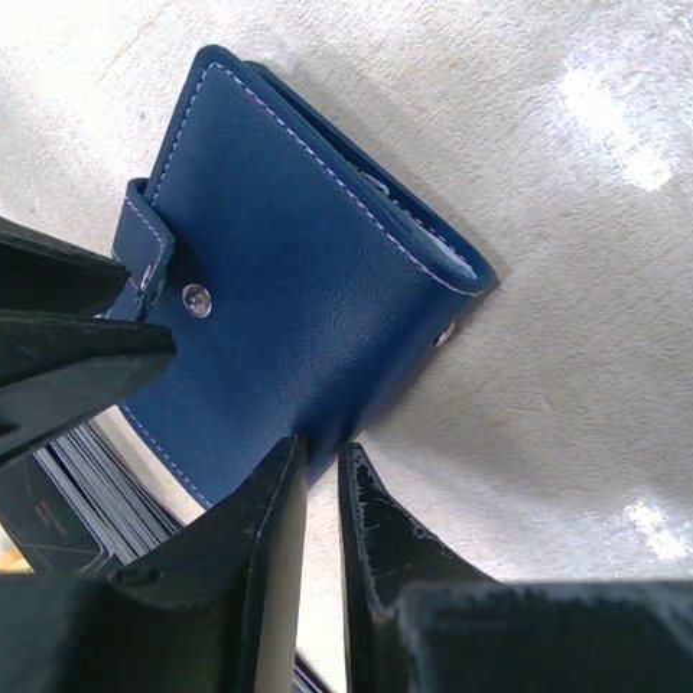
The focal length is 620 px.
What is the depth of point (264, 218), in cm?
13.4
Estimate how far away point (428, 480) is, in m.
0.15
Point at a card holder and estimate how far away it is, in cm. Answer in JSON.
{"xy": [308, 277], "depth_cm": 13.3}
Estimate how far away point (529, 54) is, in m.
0.11
